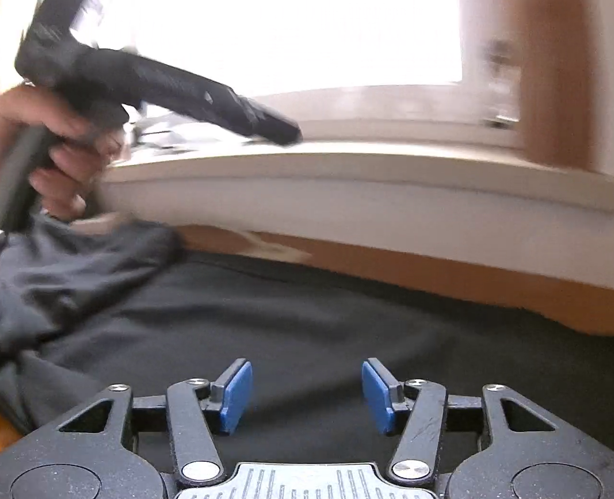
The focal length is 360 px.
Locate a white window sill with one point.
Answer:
(371, 176)

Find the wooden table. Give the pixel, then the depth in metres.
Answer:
(490, 282), 0.317 metres

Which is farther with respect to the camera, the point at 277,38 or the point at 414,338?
the point at 277,38

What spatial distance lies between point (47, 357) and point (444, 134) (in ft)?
1.609

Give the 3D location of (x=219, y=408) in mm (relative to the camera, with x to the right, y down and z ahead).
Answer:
(-23, 42, 86)

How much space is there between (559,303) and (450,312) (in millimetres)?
125

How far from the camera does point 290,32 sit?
464 mm

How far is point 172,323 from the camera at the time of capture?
0.296 metres

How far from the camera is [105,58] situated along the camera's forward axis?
0.129m

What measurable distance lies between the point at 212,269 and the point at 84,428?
0.309 m

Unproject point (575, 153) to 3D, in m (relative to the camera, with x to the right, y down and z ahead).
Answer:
(0.254, -0.099, 0.260)

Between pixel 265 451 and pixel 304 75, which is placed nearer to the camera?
pixel 265 451

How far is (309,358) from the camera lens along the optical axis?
0.248 m

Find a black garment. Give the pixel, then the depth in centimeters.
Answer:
(299,324), 28.2 centimeters

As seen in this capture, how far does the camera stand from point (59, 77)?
0.420 feet

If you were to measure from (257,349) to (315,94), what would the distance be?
350mm

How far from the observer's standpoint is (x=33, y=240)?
413mm

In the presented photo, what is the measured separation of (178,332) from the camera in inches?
11.24

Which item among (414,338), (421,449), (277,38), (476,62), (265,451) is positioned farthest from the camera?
(277,38)

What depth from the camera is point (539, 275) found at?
317mm
